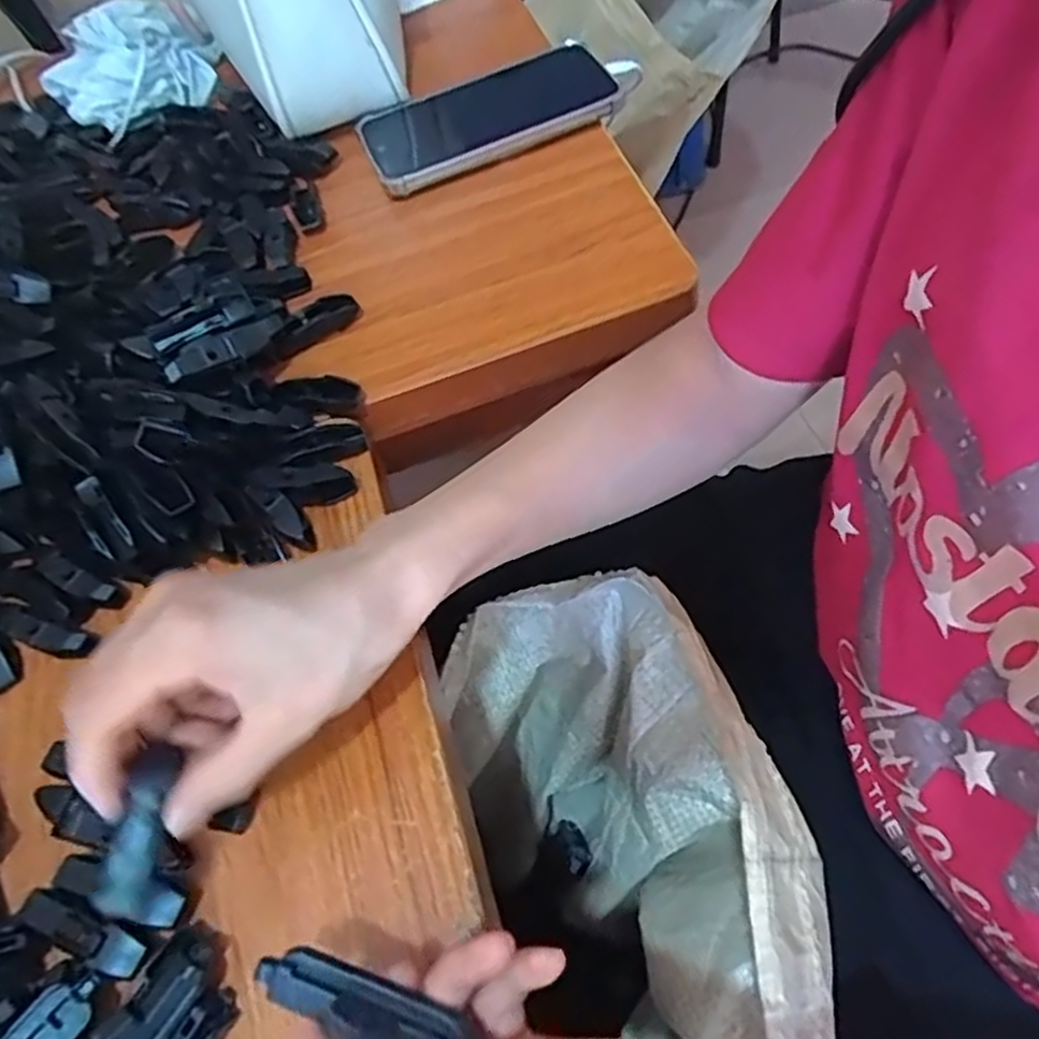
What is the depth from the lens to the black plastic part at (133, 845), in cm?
26.0
